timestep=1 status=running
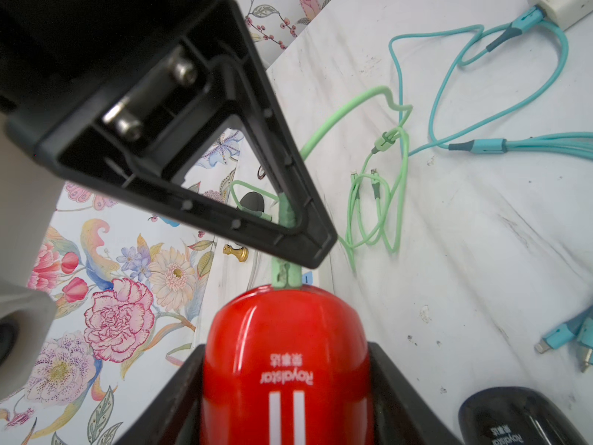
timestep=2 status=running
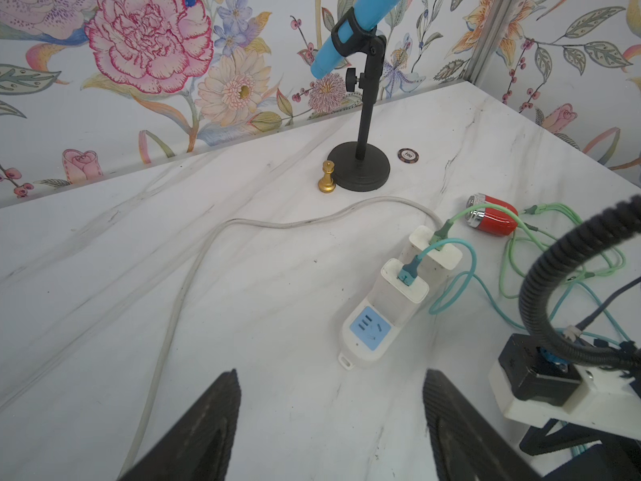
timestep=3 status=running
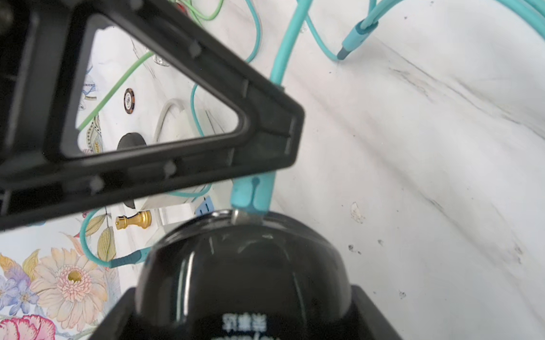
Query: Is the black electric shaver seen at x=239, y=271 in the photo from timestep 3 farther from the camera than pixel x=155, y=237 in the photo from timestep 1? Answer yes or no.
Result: no
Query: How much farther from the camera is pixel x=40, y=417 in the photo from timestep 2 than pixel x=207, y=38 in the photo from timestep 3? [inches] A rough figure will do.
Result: 8 inches
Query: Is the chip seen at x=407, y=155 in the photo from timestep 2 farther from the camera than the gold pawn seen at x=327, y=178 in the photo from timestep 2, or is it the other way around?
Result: the chip
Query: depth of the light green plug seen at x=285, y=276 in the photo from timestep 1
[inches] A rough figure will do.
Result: 3 inches
